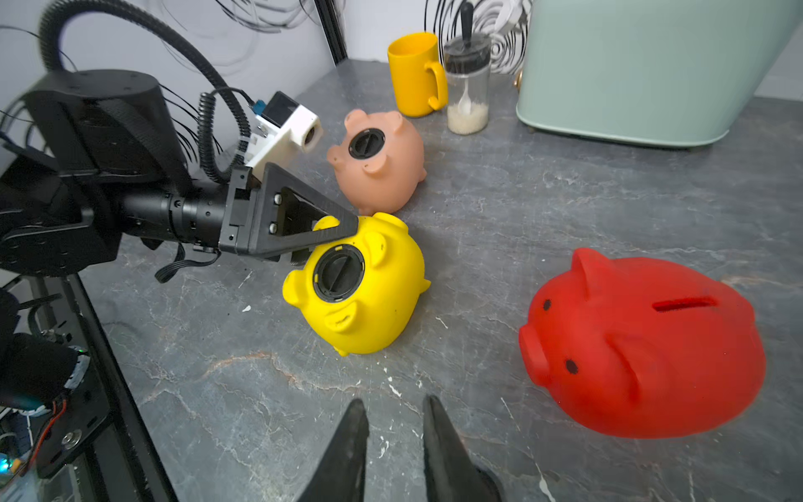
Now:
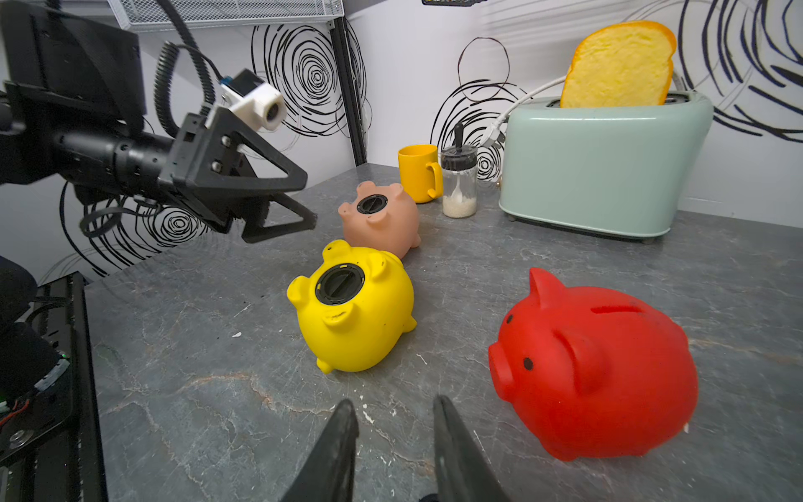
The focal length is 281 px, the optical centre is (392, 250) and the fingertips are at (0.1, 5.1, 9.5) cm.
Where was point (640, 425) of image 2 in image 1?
[694, 421]
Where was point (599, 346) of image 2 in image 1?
[663, 359]
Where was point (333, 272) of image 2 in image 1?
[330, 258]
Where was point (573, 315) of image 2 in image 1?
[629, 312]
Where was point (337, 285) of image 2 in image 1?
[336, 274]
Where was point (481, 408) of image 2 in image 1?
[507, 373]
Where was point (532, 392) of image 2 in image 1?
[574, 392]
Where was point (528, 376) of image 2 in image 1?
[571, 377]
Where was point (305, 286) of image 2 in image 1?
[301, 282]
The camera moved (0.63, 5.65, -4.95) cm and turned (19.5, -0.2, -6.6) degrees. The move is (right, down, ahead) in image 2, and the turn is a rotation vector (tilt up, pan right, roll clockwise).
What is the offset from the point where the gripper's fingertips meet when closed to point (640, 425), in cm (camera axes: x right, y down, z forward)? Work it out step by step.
Same point in image 1: (694, 421)
Lens distortion: small
With the camera's turn undone = (694, 421) rotated by (-19.5, 0.2, 6.6) degrees = (778, 652)
Shift in y = 652 - 425 = 227 px
Pixels from centre = 652 - 250 = 402 px
Depth = (focal length * move down - pixels from centre * move ahead) / shift = (281 * 5.65 - 402 * (-4.95)) / 227 = (1587.65 - (-1989.9)) / 227 = 3577.55 / 227 = 15.8 cm
Right of the camera: about 14.0 cm
Down from the camera: about 9.2 cm
Offset = (right, down, depth) - fingertips = (14.0, 9.2, 15.8) - (0.1, 5.1, 9.5) = (13.9, 4.1, 6.3) cm
Between the fingers? no
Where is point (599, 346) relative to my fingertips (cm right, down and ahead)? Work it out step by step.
Same point in image 1: (663, 359)
Lens distortion: small
With the camera's turn undone = (663, 359) rotated by (-19.5, 0.2, 6.6) degrees = (711, 536)
Shift in y = 536 - 346 = 190 px
Pixels from centre = 536 - 250 = 286 px
Depth = (focal length * move down - pixels from centre * move ahead) / shift = (281 * 5.65 - 286 * (-4.95)) / 190 = (1587.65 - (-1415.7)) / 190 = 3003.35 / 190 = 15.8 cm
Right of the camera: about 11.7 cm
Down from the camera: about 5.1 cm
Offset = (right, down, depth) - fingertips = (11.7, 5.1, 15.8) - (0.1, 5.1, 9.5) = (11.6, 0.0, 6.3) cm
Between the fingers? no
